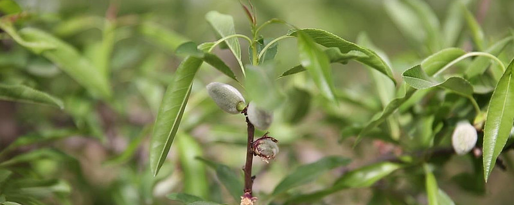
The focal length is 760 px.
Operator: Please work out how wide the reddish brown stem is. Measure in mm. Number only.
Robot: 3
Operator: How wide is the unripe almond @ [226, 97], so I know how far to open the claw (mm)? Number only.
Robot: 11
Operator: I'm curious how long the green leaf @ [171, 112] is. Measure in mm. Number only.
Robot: 54
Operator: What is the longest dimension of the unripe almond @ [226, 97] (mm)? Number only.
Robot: 19
